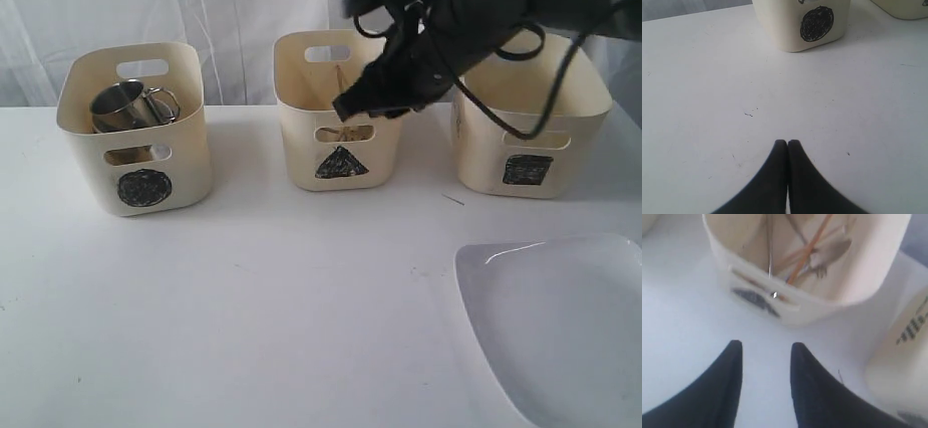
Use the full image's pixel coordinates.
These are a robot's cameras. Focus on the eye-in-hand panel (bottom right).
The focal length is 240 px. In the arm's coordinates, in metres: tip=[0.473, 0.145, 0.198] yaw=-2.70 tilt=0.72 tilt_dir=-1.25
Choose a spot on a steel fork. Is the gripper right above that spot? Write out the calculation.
Steel fork: at (823, 267)
Where the gripper would land: (750, 379)
Offset right in the image ≈ 0.105 m
Offset up in the image ≈ 0.169 m
Image right, in the arm's axes = (cos(yaw), sin(yaw)) = (cos(-2.70), sin(-2.70)) = (-0.904, -0.427)
Image up, in the arm's axes = (-sin(yaw), cos(yaw)) = (0.427, -0.904)
Move = offset right × image right + offset up × image up = 0.105 × (-0.904, -0.427) + 0.169 × (0.427, -0.904) = (-0.023, -0.198) m
Goal = tip + move = (0.473, 0.145) + (-0.023, -0.198) = (0.450, -0.053) m
Distance to move = √((-0.023)² + (-0.198)²) = 0.199 m
Lined up (within 0.02 m)? 0.199 ≥ 0.02, so no
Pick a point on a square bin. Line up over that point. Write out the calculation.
Square bin: at (890, 365)
Where the gripper would land: (750, 379)
Offset right in the image ≈ 0.164 m
Offset up in the image ≈ 0.019 m
Image right, in the arm's axes = (cos(yaw), sin(yaw)) = (cos(-2.70), sin(-2.70)) = (-0.904, -0.427)
Image up, in the arm's axes = (-sin(yaw), cos(yaw)) = (0.427, -0.904)
Move = offset right × image right + offset up × image up = 0.164 × (-0.904, -0.427) + 0.019 × (0.427, -0.904) = (-0.140, -0.087) m
Goal = tip + move = (0.473, 0.145) + (-0.140, -0.087) = (0.333, 0.058) m
Distance to move = √((-0.140)² + (-0.087)²) = 0.165 m
Lined up to begin with (within 0.02 m)? 0.165 ≥ 0.02, so no
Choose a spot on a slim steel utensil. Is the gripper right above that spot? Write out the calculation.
Slim steel utensil: at (769, 242)
Where the gripper would land: (750, 379)
Offset right in the image ≈ 0.019 m
Offset up in the image ≈ 0.202 m
Image right, in the arm's axes = (cos(yaw), sin(yaw)) = (cos(-2.70), sin(-2.70)) = (-0.904, -0.427)
Image up, in the arm's axes = (-sin(yaw), cos(yaw)) = (0.427, -0.904)
Move = offset right × image right + offset up × image up = 0.019 × (-0.904, -0.427) + 0.202 × (0.427, -0.904) = (0.069, -0.191) m
Goal = tip + move = (0.473, 0.145) + (0.069, -0.191) = (0.542, -0.046) m
Distance to move = √(0.069² + (-0.191)²) = 0.203 m
Lined up (within 0.02 m)? 0.203 ≥ 0.02, so no
